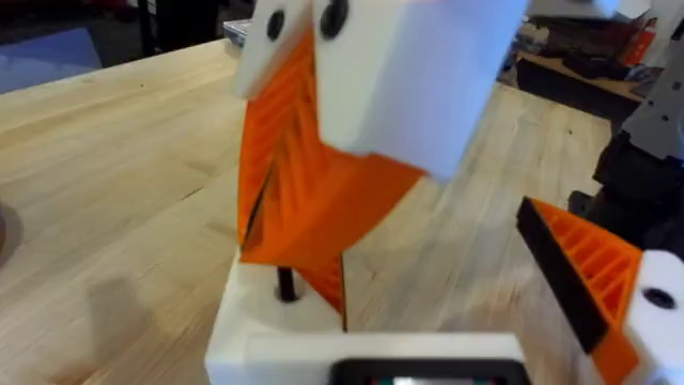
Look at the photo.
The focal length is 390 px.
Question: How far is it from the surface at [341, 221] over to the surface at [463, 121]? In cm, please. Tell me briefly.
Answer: Straight-line distance, the surface at [341, 221] to the surface at [463, 121]: 4.3cm.

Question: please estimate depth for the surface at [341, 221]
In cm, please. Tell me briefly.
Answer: Seen from the camera, the surface at [341, 221] lies at a depth of 11.4cm.

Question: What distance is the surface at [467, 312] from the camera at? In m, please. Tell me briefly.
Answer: From the viewpoint of this photo, the surface at [467, 312] is 0.358m away.

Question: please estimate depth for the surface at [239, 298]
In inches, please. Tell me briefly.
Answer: The surface at [239, 298] is at a depth of 4.8in.

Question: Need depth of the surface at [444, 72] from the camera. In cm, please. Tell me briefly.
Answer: In this image, the depth of the surface at [444, 72] is roughly 8.9cm.

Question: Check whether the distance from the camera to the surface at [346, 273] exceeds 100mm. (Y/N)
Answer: Y

